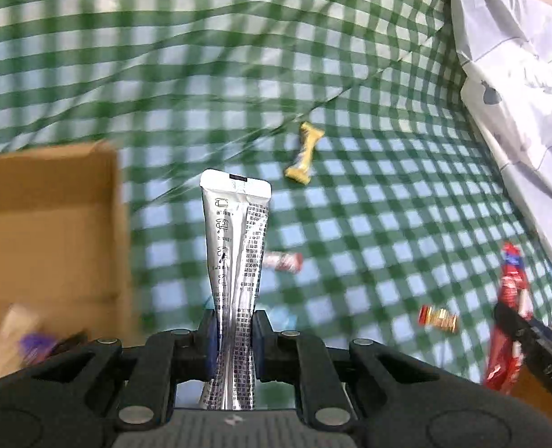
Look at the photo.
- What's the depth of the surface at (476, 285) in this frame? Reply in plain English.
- In this image, the depth of the surface at (476, 285) is roughly 509 mm.
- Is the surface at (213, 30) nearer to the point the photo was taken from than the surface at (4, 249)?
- no
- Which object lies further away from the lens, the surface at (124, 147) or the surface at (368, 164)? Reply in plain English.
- In terms of distance to the camera, between the surface at (124, 147) and the surface at (368, 164) the larger belongs to the surface at (368, 164).
